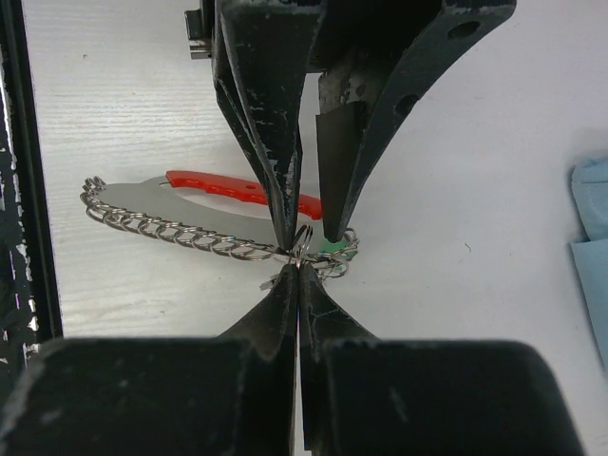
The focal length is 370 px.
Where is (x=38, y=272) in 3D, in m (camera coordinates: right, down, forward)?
(-0.173, 0.028, 0.239)

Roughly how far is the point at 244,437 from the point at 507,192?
32.8 cm

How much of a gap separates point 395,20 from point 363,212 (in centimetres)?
19.0

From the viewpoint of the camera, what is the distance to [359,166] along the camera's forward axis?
0.450ft

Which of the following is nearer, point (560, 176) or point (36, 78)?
point (36, 78)

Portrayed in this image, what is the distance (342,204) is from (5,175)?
221mm

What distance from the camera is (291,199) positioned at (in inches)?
5.72

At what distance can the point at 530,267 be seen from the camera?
0.314 metres

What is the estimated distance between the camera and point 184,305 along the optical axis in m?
0.259

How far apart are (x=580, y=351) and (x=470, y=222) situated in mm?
162

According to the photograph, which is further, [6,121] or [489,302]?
[489,302]

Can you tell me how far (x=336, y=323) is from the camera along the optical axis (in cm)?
8.8

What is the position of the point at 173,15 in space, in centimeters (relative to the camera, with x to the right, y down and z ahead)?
(-8.9, -14.5, 25.0)

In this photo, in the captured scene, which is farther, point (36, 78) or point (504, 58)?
point (504, 58)

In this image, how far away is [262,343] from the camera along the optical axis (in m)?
0.073

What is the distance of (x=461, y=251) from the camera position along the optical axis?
0.984ft

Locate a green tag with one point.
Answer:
(332, 245)

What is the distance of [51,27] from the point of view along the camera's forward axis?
0.236 metres
